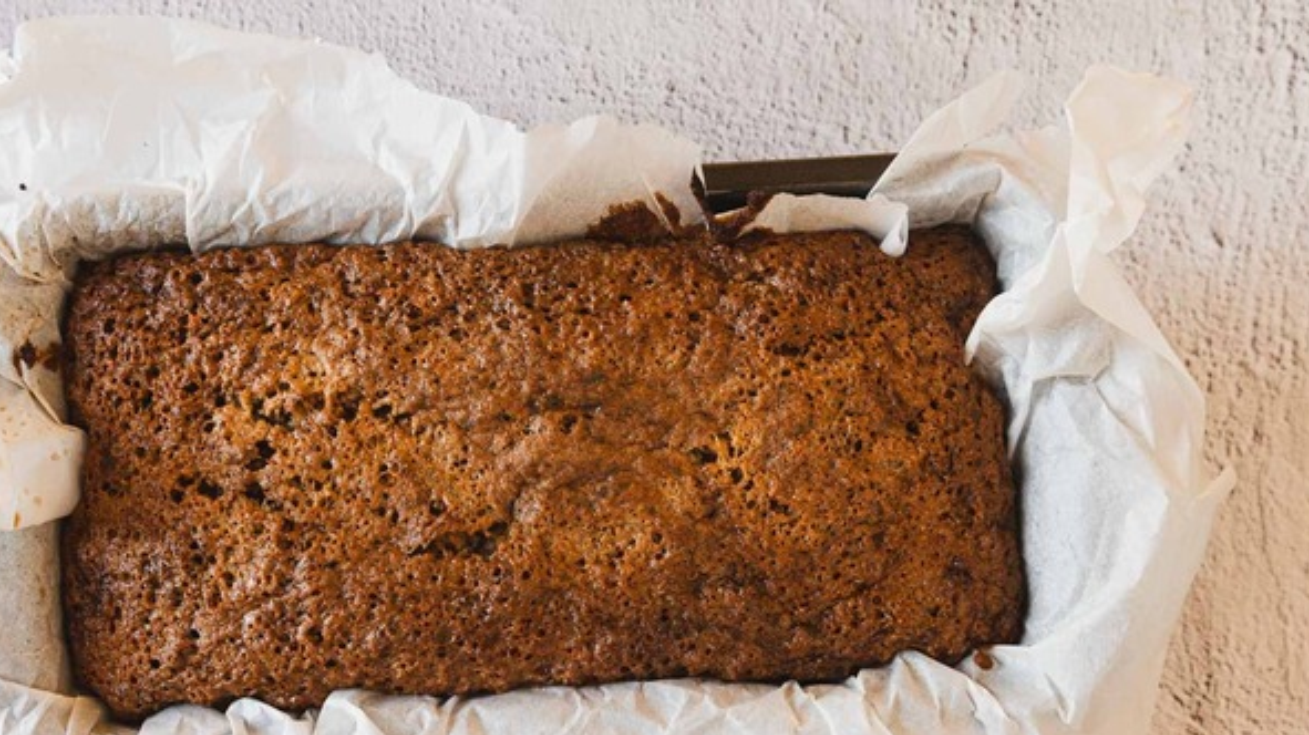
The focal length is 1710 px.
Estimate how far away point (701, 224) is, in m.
0.422
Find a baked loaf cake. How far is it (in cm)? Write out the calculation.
Location: (528, 468)
Edge pixels: (83, 481), (1000, 448)
Apparent span = √((1000 − 83)² + (481 − 448)²) = 918 px
Actual span ≈ 22.0 cm
Distance = focal length × actual span / apparent span = 1710 × 22.0 / 918 = 41.0 cm
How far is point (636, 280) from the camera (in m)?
0.413
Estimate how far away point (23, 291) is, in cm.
41.2
